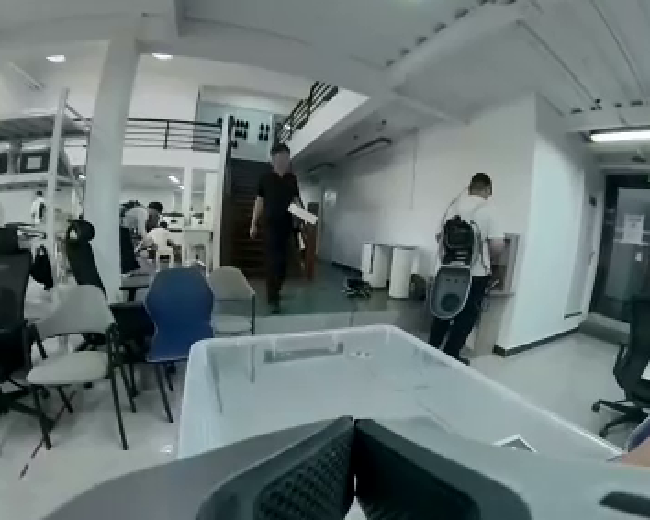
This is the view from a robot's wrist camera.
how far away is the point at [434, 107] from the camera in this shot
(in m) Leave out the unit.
2.79
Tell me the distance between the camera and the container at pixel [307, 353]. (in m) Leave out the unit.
0.56
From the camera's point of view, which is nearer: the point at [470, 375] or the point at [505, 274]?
point at [470, 375]
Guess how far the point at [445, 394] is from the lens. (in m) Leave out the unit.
0.46
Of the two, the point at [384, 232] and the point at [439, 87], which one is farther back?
point at [384, 232]
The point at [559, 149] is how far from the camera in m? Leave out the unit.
2.43
